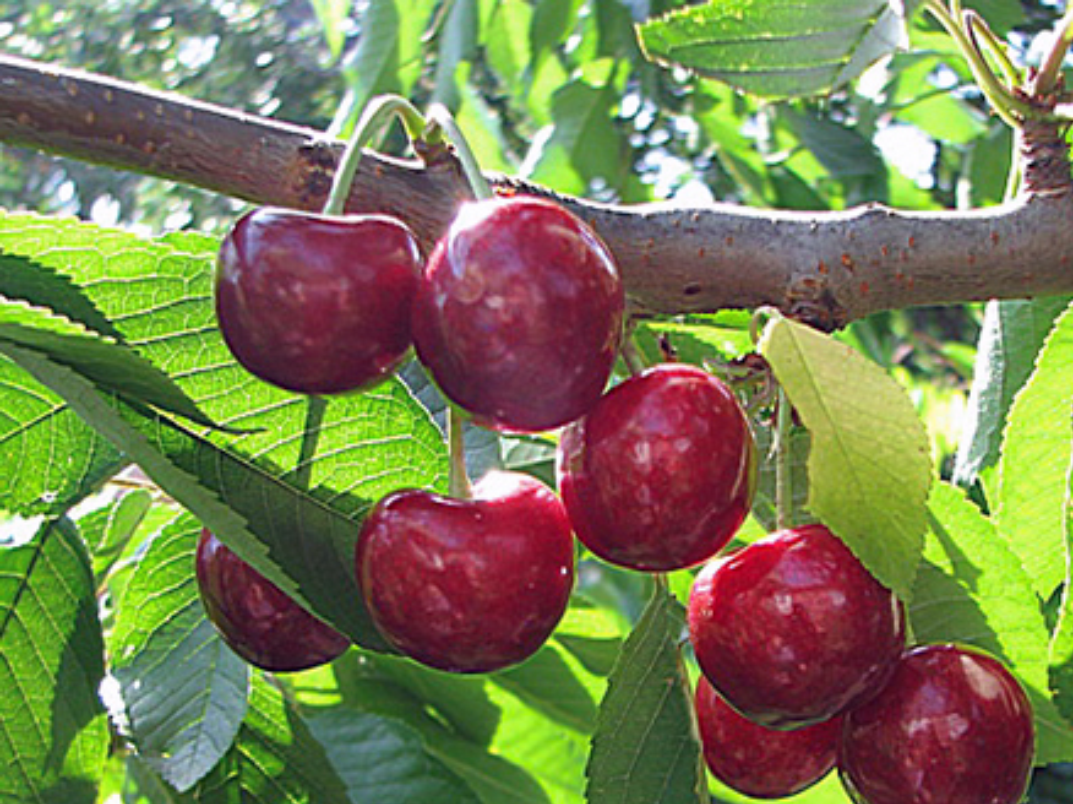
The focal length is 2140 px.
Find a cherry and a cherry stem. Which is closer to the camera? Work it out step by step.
Cherry: pixel (520, 314), depth ≈ 23.4 cm
Cherry stem: pixel (782, 462), depth ≈ 26.6 cm
Compare the depths: 23.4 < 26.6
Closer: cherry
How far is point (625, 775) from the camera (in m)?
0.279
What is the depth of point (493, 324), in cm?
23.4
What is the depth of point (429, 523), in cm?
24.8
